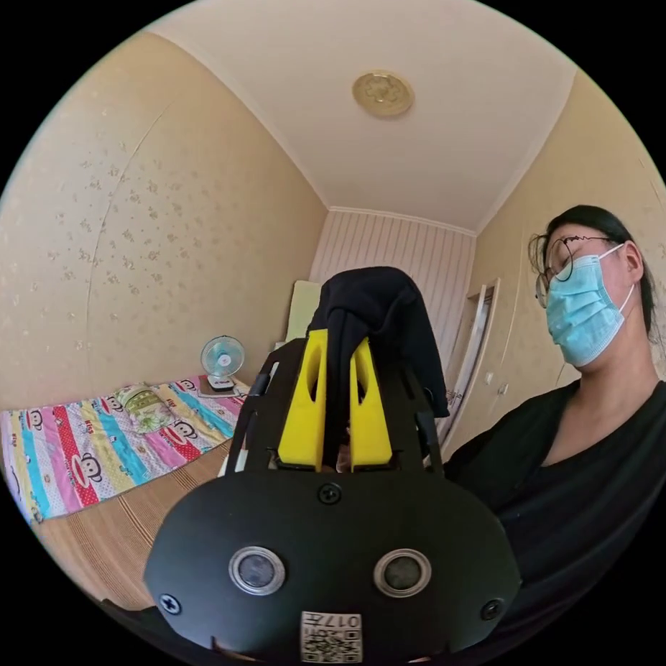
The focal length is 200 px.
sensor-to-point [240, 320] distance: 2.35 metres
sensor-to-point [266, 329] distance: 2.89 metres
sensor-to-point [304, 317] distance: 3.26 metres
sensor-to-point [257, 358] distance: 2.85 metres
